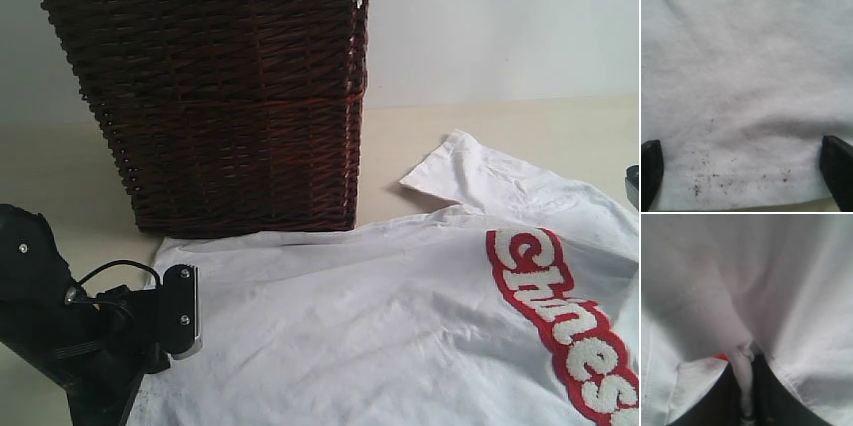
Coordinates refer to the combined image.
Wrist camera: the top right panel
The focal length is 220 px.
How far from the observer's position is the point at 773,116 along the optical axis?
123 mm

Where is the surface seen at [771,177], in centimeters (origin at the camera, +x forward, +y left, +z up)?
(12.6, -1.4, -4.0)

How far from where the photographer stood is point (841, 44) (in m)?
0.119

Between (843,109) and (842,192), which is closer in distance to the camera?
(842,192)

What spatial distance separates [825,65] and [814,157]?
52mm

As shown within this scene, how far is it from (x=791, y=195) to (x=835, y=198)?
0.084 feet

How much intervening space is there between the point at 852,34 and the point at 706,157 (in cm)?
10.5

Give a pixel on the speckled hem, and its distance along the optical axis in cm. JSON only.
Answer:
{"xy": [739, 172], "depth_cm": 12.6}

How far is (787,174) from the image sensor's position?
0.415ft

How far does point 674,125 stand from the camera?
0.394 feet

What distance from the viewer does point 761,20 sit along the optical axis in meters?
0.115

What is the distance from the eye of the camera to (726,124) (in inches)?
4.79

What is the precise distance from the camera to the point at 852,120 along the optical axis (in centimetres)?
12.5

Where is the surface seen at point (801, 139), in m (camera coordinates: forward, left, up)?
(0.125, -0.030, -0.019)

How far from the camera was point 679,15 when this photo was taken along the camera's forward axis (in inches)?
4.40

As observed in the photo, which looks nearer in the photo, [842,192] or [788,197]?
[842,192]

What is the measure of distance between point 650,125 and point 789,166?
8.1 centimetres
